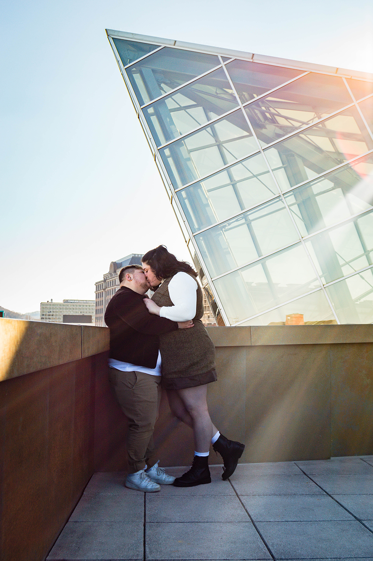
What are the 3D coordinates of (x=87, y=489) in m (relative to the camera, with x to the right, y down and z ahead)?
(-0.78, 1.66, 3.24)

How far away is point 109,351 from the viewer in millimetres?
3393

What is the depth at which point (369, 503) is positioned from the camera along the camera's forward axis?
297 cm

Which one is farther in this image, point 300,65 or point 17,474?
point 300,65

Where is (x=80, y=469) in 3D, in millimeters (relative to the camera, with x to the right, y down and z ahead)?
(-807, 1439, 3105)

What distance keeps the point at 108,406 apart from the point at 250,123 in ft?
29.0

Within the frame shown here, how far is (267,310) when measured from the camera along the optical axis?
10.1 meters

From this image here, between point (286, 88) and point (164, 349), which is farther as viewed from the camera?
point (286, 88)

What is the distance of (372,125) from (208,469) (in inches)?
379

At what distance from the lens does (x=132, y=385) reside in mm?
3207

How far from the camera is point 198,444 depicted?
3.34m

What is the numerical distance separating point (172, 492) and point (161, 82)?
34.5ft

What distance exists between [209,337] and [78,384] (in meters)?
1.14

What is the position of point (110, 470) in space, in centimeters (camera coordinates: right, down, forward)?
(-68, 171, 369)

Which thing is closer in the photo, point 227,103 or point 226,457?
point 226,457

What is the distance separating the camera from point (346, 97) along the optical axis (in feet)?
33.8

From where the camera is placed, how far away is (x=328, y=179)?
402 inches

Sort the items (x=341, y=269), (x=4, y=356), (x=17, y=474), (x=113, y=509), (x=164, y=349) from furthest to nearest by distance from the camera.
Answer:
(x=341, y=269)
(x=164, y=349)
(x=113, y=509)
(x=17, y=474)
(x=4, y=356)

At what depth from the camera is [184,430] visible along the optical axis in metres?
3.87

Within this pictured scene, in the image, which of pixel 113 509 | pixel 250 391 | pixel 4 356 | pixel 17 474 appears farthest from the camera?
pixel 250 391

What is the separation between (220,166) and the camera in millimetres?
10531

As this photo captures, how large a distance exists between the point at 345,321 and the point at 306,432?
6.37 m

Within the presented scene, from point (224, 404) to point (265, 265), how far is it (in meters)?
6.61
